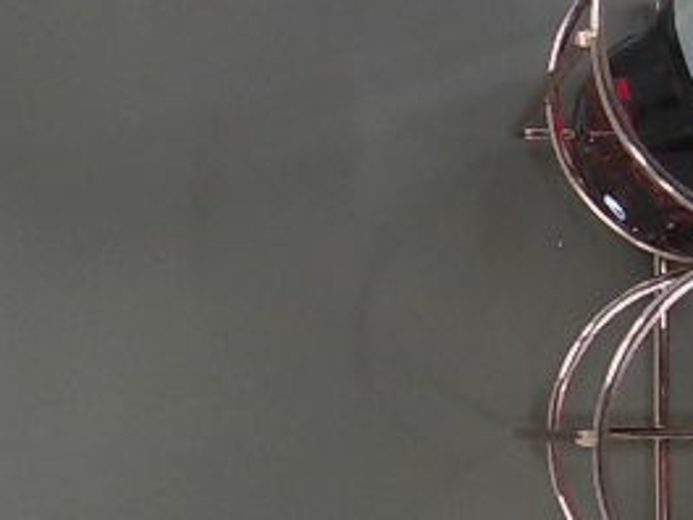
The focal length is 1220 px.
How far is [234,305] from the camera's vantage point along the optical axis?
0.362m

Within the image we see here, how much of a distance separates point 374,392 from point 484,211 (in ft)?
0.207

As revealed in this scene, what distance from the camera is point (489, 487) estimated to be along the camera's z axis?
0.356 metres

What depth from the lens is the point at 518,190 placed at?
365mm

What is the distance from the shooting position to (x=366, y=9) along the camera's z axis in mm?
370

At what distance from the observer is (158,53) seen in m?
0.369

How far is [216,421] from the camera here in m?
0.359

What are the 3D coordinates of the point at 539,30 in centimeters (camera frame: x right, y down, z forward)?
(5.8, -6.8, 36.9)

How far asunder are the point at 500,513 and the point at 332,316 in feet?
0.250

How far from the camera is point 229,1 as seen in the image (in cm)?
37.0

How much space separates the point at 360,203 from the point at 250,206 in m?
0.033

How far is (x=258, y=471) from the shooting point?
35.7 centimetres

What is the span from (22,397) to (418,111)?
145mm

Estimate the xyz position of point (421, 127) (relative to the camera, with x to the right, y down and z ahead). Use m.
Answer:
(0.022, -0.039, 0.367)

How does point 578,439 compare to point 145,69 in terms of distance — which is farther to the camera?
point 145,69

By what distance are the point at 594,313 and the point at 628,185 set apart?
5.7cm

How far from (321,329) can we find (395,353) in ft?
0.075

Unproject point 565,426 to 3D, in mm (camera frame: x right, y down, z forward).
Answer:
(65, 49, 356)

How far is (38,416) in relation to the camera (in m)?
0.359
